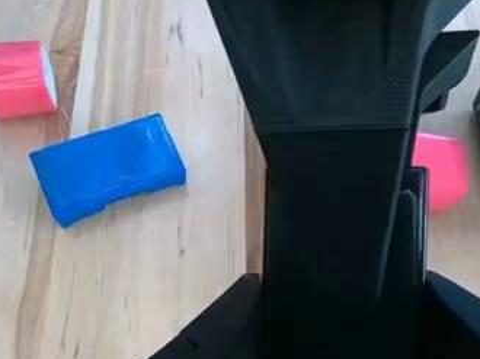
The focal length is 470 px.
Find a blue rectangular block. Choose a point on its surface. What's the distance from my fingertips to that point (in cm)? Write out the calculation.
Where the fingertips would meet: pixel (348, 291), depth ≈ 10.9 cm
Blue rectangular block: pixel (117, 163), depth ≈ 21.9 cm
Forward = object depth − fingertip depth = 21.9 − 10.9 = 11.0 cm
Right of the fingertips ≈ -9.7 cm
Down from the fingertips ≈ -4.1 cm
Distance = √(forward² + right² + down²) = √(11.0² + (-9.7)² + (-4.1)²) = 15.2 cm
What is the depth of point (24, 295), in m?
0.206
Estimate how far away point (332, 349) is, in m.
0.093
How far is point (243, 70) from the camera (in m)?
0.087
